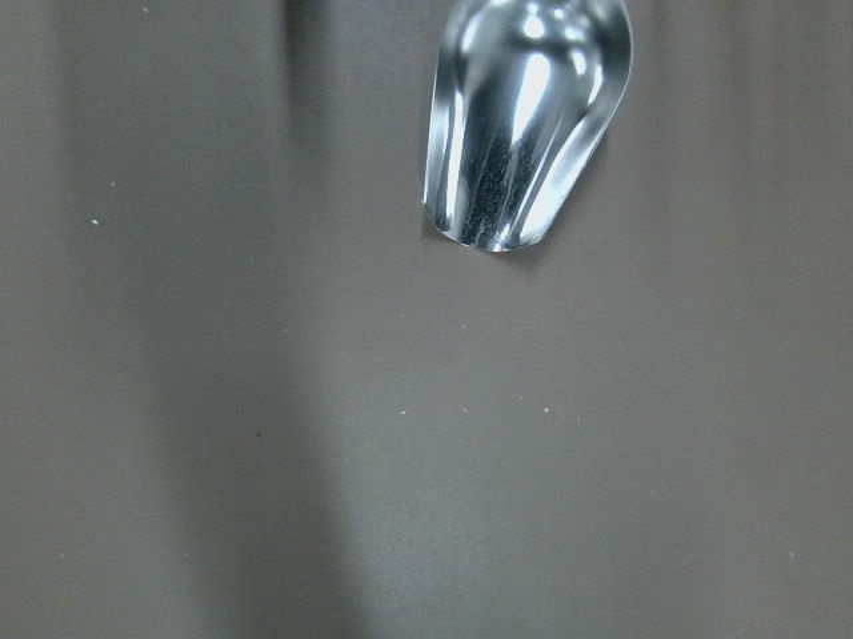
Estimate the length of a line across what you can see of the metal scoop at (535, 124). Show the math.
Actual size: about 9.4 cm
Opposite edges: (429, 117), (606, 130)
Size in pixels = sqrt((606 - 429)^2 + (130 - 117)^2) = 177 px
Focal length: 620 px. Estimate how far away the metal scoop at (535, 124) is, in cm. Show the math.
Depth = focal length * actual size / size in pixels = 620 * 9.4 / 177 = 32.9 cm
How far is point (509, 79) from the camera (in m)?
0.322
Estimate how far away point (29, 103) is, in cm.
33.3
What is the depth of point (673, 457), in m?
0.366
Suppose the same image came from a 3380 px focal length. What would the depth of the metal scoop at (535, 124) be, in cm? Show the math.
Depth = focal length * actual size / size in pixels = 3380 * 9.4 / 177 = 179.5 cm
